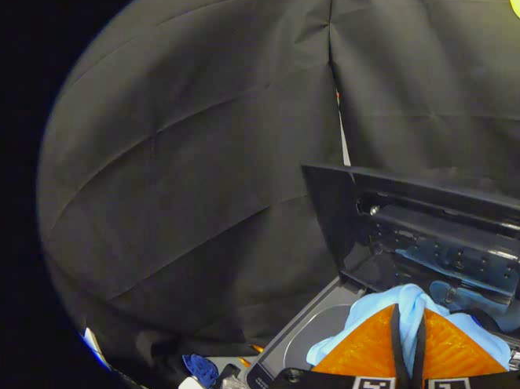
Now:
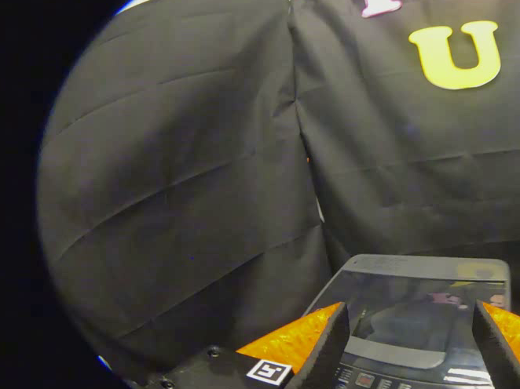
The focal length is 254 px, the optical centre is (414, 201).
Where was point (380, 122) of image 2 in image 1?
[444, 57]
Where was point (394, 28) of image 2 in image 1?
out of view
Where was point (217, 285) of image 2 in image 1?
[207, 246]
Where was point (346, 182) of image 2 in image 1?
[385, 130]
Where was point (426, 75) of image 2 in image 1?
[515, 10]
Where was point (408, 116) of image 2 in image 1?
[485, 55]
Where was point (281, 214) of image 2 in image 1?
[294, 164]
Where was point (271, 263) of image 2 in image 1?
[274, 223]
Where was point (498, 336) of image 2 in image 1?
on the gripper
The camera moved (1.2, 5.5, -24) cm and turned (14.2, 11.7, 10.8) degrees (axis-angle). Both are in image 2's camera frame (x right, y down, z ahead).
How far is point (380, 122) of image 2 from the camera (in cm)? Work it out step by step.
Same point in image 1: (444, 57)
Lens distortion: too large to triangulate
Depth by eye ≈ 85.3 cm
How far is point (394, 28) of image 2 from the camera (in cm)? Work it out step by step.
Same point in image 1: out of view, so can't triangulate
Depth by eye ≈ 72.6 cm
